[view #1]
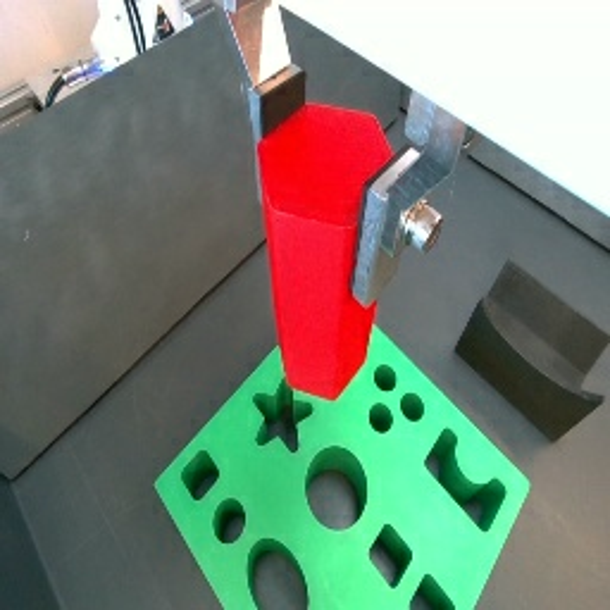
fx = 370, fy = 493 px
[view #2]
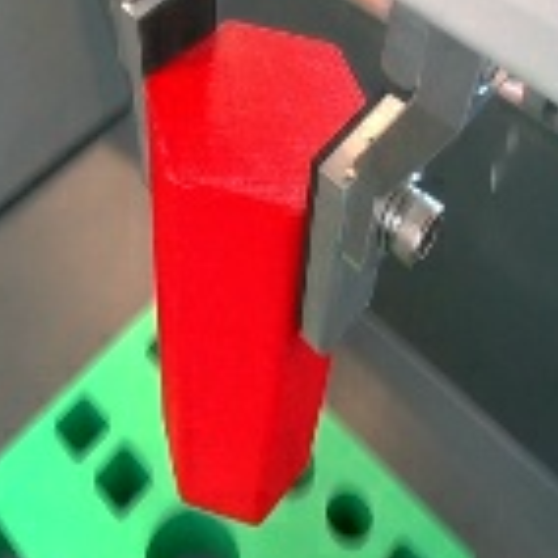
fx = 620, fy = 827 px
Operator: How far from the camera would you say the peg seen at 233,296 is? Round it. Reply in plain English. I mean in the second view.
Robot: The distance from the camera to the peg seen at 233,296 is 14cm.
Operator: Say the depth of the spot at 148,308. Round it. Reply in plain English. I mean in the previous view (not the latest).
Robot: From the lens, the spot at 148,308 is about 41cm away.
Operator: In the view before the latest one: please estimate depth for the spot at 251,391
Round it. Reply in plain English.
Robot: The picture puts the spot at 251,391 at a depth of 35cm.
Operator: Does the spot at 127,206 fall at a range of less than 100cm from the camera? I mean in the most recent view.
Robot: yes
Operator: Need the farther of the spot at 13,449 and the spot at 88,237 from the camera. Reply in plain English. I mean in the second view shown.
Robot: Between the spot at 13,449 and the spot at 88,237, the greater distance from the camera belongs to the spot at 88,237.
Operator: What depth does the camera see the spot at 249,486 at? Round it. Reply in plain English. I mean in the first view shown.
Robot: The range from the camera to the spot at 249,486 is 31cm.
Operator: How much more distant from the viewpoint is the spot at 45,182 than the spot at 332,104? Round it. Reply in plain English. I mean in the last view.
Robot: The additional distance from the camera to the spot at 45,182, beyond the spot at 332,104, is 39cm.
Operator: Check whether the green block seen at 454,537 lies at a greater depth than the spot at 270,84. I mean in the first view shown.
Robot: yes
